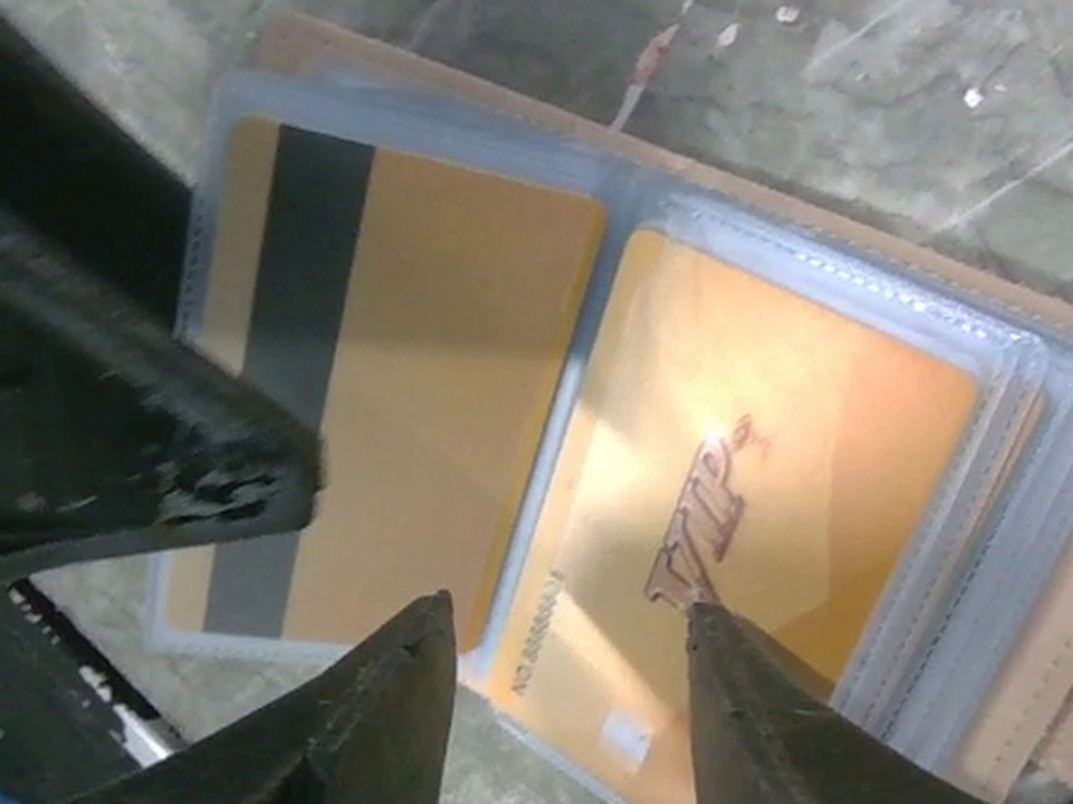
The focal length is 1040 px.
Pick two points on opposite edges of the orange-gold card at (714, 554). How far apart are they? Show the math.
Physical span ≈ 5.2 cm
Opposite edges: (553, 481), (866, 623)
Apparent span = √((866 − 553)² + (623 − 481)²) = 344 px
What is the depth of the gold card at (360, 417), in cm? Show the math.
Physical span ≈ 8.1 cm
Opposite edges: (309, 639), (421, 158)
Apparent span = √((421 − 309)² + (639 − 158)²) = 494 px
Distance from the camera = focal length × physical span / apparent span = 1040 × 8.1 / 494 = 17.1 cm
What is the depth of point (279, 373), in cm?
15.8
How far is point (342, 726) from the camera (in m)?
0.096
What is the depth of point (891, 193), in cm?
14.6
